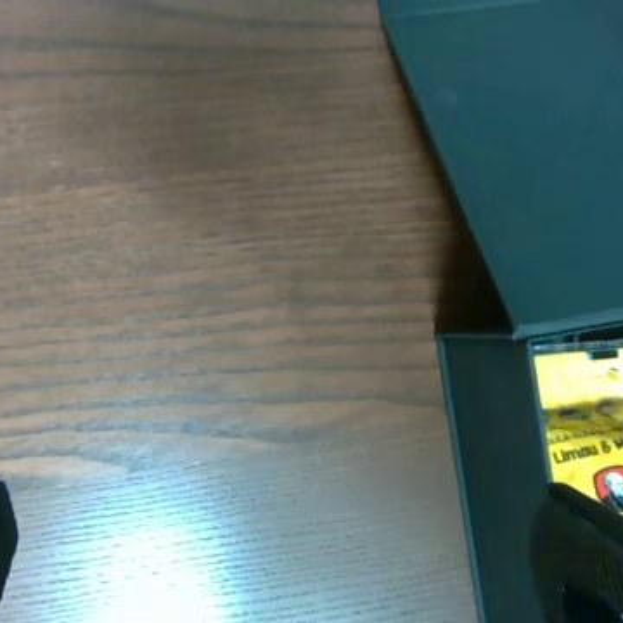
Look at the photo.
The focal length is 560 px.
<question>offset fingertips→the lid, gripper frame, all three axes
Reply in plain English.</question>
<answer>About 16.2 centimeters right, 4.2 centimeters up and 20.1 centimeters forward.</answer>
